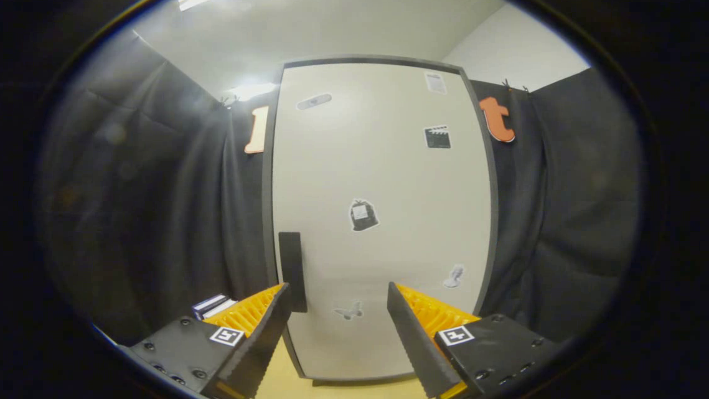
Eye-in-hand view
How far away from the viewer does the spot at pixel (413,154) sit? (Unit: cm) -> 29.1
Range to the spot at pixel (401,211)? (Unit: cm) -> 28.5
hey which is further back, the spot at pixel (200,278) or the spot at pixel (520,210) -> spot at pixel (520,210)
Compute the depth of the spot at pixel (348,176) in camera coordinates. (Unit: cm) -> 28.7
